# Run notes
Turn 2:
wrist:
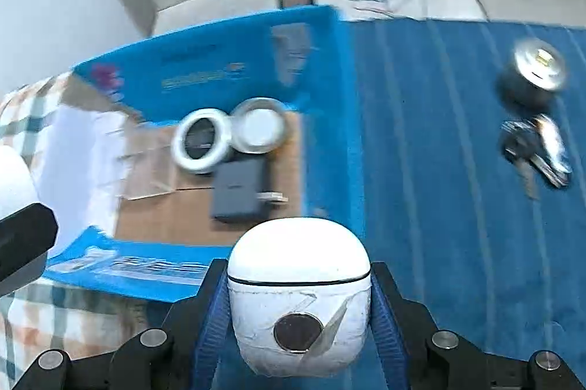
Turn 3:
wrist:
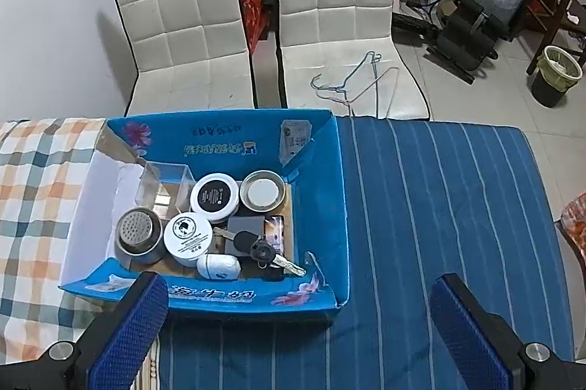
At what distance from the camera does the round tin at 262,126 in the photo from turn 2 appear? The round tin at 262,126 in the photo from turn 2 sits about 360 mm away.
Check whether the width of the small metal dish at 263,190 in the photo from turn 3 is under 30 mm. No
